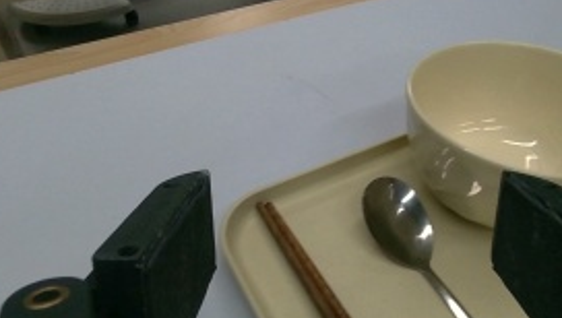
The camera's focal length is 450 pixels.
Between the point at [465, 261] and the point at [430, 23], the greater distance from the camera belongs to the point at [430, 23].
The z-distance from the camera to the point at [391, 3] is 47.3 centimetres.
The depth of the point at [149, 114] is 33.1 centimetres.
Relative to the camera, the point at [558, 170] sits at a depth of 25.9 centimetres.
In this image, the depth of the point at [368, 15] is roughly 45.1 centimetres.
